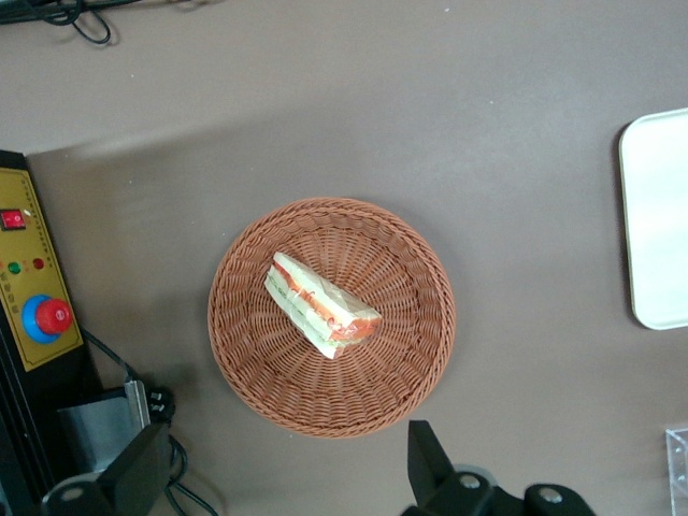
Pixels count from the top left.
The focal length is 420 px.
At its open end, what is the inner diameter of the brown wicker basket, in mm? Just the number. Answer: 272
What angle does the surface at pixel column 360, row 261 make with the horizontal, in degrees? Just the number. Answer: 5
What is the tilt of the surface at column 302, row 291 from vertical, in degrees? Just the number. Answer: 52
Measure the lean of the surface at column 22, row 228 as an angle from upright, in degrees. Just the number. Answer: 2
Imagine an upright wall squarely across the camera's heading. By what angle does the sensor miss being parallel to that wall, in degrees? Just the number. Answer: 83
